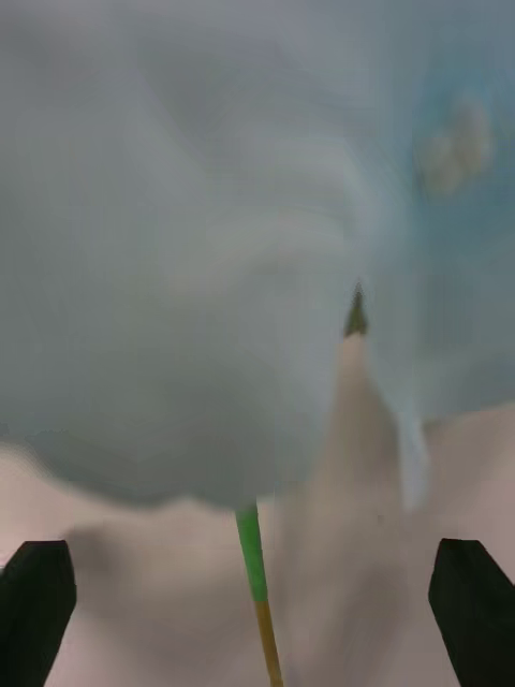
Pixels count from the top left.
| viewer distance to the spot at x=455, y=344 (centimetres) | 11.5 |
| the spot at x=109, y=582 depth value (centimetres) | 11.3 |
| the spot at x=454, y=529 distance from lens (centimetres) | 12.1 |
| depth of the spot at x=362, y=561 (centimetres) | 11.9 |
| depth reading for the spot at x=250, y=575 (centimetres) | 11.0 |
